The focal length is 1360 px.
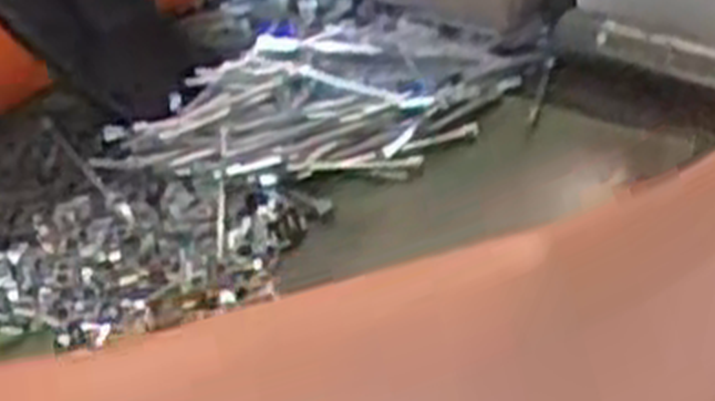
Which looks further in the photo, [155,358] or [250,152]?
[250,152]

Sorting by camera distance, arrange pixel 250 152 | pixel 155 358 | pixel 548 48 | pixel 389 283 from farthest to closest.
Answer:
pixel 548 48 > pixel 250 152 > pixel 389 283 > pixel 155 358

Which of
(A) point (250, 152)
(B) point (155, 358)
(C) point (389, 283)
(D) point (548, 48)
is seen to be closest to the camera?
(B) point (155, 358)

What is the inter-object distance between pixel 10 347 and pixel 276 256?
11.5 cm

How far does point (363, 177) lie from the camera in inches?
23.76

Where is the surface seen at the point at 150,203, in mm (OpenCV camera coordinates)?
(-90, 1, 582)

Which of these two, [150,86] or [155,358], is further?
[150,86]

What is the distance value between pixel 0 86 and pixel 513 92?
0.821 feet

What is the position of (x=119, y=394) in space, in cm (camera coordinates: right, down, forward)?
(-5.4, 4.4, 30.7)

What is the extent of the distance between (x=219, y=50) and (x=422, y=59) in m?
0.117

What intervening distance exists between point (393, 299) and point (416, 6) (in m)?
0.396

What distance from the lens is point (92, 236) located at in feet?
1.865

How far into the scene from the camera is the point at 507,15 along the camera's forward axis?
72.0 cm

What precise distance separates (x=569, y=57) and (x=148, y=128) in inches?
8.30

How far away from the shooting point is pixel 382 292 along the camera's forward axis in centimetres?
35.9

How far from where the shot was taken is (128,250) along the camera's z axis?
557 millimetres

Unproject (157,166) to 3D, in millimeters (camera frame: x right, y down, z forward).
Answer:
(-89, -15, 599)

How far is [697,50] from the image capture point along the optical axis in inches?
25.43

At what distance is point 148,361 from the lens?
0.319m

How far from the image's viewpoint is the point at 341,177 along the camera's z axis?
601 millimetres

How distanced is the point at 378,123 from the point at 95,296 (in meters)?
0.167

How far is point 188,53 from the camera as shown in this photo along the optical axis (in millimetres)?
727
